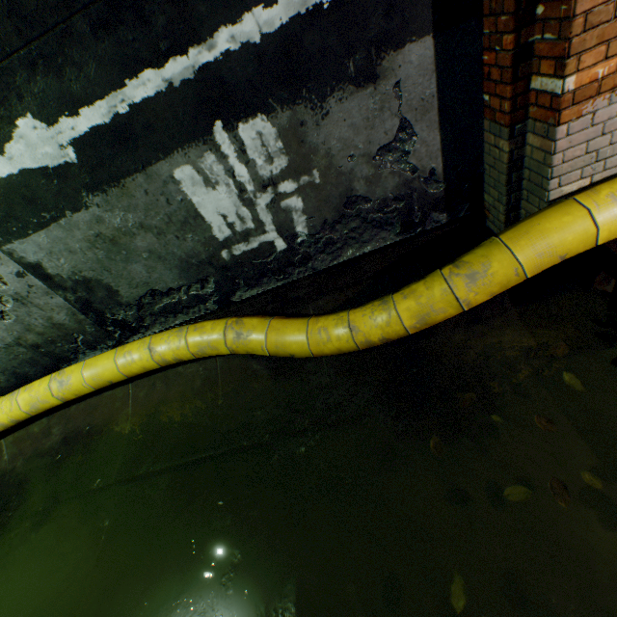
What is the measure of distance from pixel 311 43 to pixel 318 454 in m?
3.23

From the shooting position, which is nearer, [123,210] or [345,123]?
[345,123]

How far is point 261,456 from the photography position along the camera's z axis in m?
2.97

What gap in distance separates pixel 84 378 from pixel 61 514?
4.79 feet

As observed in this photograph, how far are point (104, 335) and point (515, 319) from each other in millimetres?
4554

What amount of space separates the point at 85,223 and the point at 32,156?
60 cm

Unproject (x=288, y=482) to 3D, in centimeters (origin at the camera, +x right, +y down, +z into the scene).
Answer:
(-17, 152, 270)

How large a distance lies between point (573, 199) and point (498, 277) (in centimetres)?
71

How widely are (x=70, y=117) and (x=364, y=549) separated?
12.5ft

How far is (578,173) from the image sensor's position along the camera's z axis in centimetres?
226

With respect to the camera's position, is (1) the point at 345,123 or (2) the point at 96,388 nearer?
(1) the point at 345,123

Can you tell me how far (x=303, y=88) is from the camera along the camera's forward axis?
234 centimetres

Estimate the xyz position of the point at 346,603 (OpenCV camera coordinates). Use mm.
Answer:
(250, 1935, 2027)

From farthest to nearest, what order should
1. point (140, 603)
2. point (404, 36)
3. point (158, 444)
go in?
point (158, 444) → point (140, 603) → point (404, 36)

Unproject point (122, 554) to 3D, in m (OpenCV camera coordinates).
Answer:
(-1.69, 2.25, 2.81)

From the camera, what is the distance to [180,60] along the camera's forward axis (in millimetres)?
2143

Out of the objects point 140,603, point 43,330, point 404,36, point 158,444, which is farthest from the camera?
point 43,330

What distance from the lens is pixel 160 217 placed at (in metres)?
2.91

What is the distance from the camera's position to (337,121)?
2.51 meters

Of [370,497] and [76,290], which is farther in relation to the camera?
[76,290]

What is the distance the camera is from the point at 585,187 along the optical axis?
2.34 m

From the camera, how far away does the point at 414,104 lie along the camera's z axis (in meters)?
2.48

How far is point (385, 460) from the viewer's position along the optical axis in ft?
8.32
